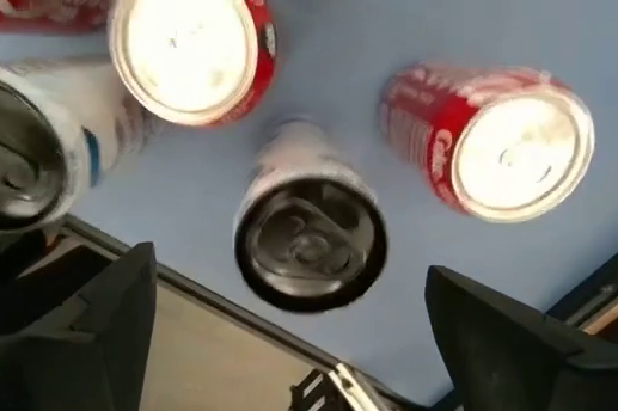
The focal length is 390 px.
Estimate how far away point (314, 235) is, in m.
0.133
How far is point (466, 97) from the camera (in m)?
0.147
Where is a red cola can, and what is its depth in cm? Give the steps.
Position in the image: (191, 45)
Edges: (114, 62), (275, 62)
Apparent size = 275 - 114 = 161 px
Physical size ≈ 6.0 cm
Depth = focal length · physical size / apparent size = 390 · 6.0 / 161 = 14.5 cm
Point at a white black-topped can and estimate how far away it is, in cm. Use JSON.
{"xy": [311, 228], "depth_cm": 13.2}
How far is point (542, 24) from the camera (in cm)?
23.3
